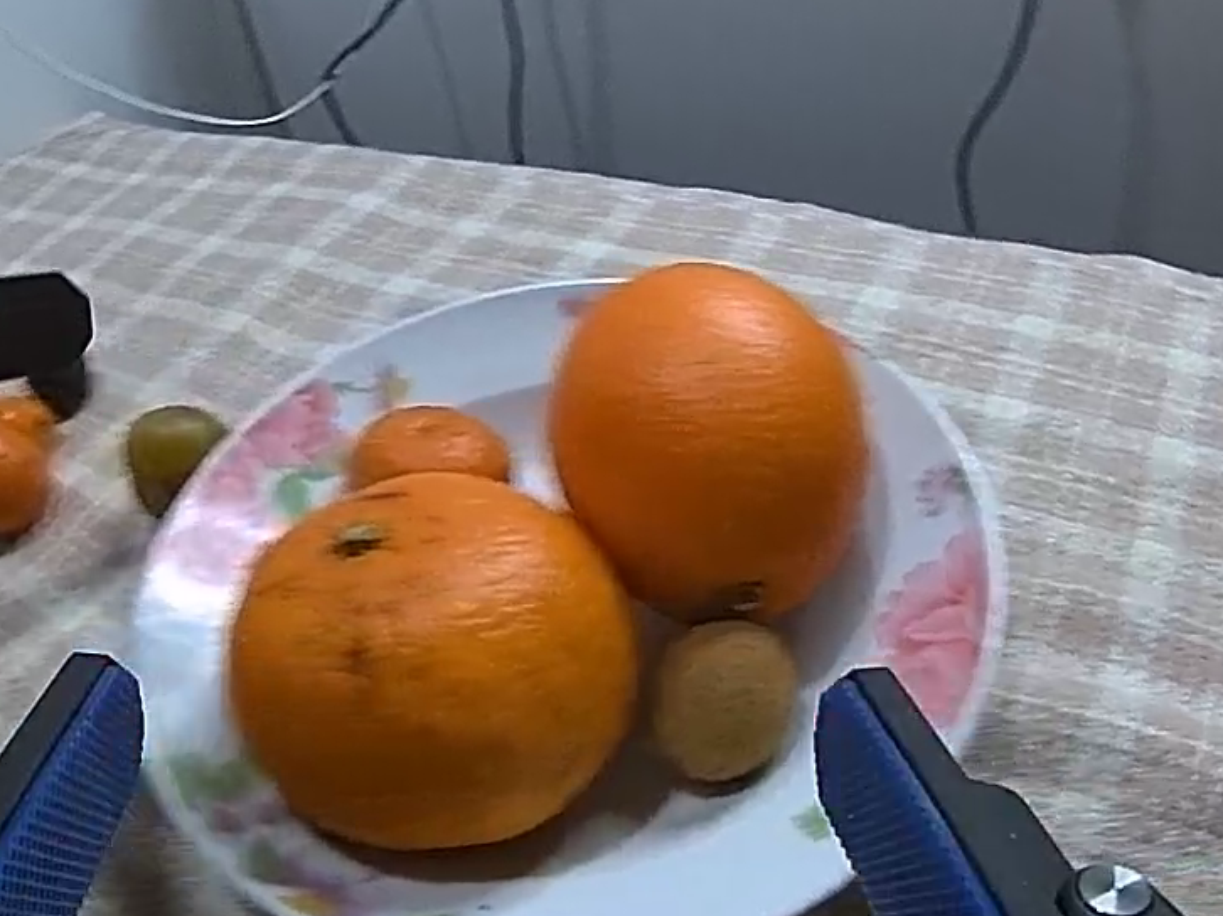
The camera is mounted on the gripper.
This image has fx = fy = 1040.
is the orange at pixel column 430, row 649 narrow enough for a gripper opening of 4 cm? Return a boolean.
False
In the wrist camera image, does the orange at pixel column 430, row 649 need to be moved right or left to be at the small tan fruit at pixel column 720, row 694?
right
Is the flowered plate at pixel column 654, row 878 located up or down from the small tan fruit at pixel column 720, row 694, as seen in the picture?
down
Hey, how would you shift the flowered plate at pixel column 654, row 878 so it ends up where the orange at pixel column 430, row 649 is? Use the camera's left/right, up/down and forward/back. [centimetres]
3.7 to the left, 4.2 up and 0.3 back
